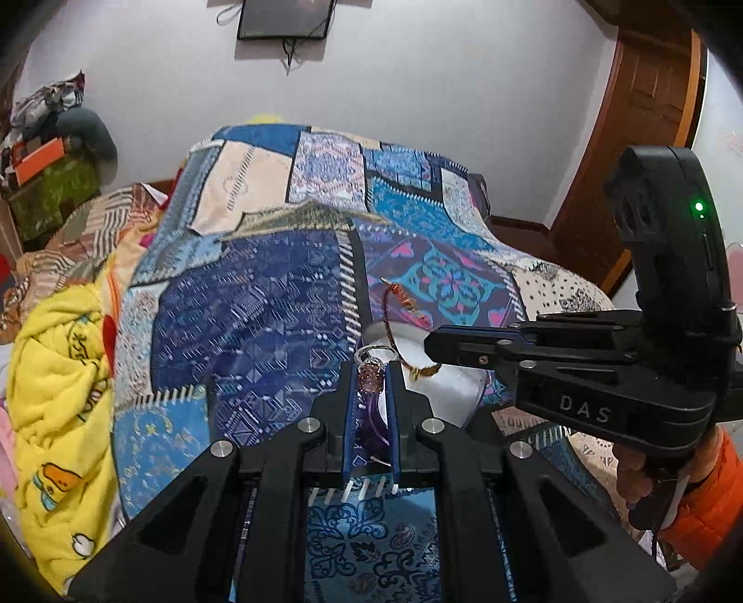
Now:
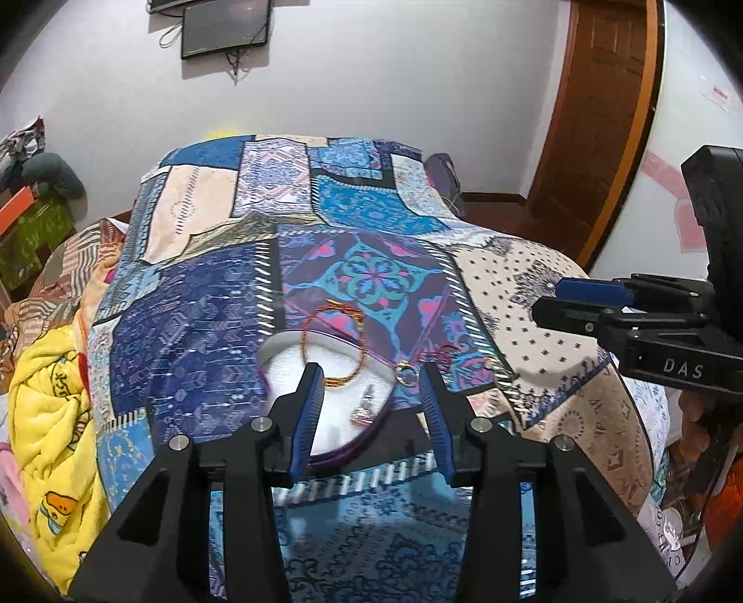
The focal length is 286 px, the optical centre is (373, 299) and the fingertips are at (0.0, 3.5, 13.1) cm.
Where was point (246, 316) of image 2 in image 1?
[330, 301]
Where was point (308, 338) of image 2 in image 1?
[397, 332]
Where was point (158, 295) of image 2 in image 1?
[223, 266]
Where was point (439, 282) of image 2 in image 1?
[504, 297]
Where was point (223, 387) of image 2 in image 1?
[309, 371]
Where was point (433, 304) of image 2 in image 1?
[499, 316]
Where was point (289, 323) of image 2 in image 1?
[374, 315]
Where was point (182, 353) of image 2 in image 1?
[257, 330]
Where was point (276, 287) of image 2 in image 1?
[360, 278]
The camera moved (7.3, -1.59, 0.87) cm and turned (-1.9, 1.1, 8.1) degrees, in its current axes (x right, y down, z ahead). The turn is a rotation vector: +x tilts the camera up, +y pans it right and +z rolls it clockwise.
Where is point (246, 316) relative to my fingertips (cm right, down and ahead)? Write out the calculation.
Same point in image 1: (330, 301)
Lens distortion: too large to triangulate
Depth ≈ 24.3 cm
Right of the camera ≈ -11.5 cm
Down from the camera ≈ 1.6 cm
Offset = (right, down, depth) - fingertips = (-11.5, 1.6, 24.3) - (0.0, 3.5, 13.1) = (-11.5, -1.9, 11.2) cm
Would the fingertips close on that exact spot? no
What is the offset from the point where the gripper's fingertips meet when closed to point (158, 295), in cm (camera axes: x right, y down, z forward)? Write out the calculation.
Same point in image 1: (223, 266)
Lens distortion: too large to triangulate
Depth ≈ 24.3 cm
Right of the camera ≈ -23.0 cm
Down from the camera ≈ -0.4 cm
Offset = (right, down, depth) - fingertips = (-23.0, -0.4, 24.3) - (0.0, 3.5, 13.1) = (-23.0, -3.9, 11.2) cm
Would the fingertips close on that exact spot? no
